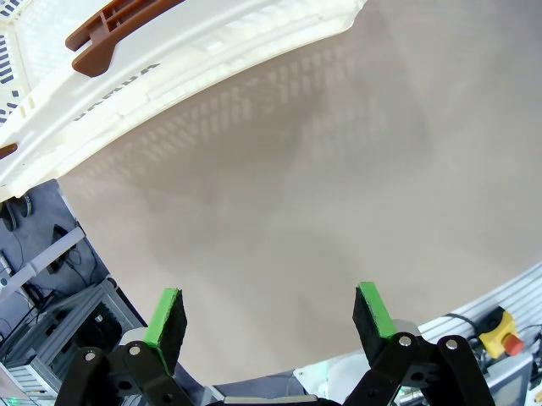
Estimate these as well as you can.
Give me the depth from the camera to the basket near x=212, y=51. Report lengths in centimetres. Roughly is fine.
about 17 cm

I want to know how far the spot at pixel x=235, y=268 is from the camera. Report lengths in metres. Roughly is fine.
about 0.34 m

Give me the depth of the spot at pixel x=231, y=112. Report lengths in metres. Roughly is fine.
about 0.29 m

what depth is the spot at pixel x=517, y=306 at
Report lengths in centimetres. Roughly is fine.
about 49 cm

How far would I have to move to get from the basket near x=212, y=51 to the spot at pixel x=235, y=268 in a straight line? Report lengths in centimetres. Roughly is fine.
about 24 cm

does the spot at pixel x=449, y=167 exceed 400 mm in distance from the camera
no

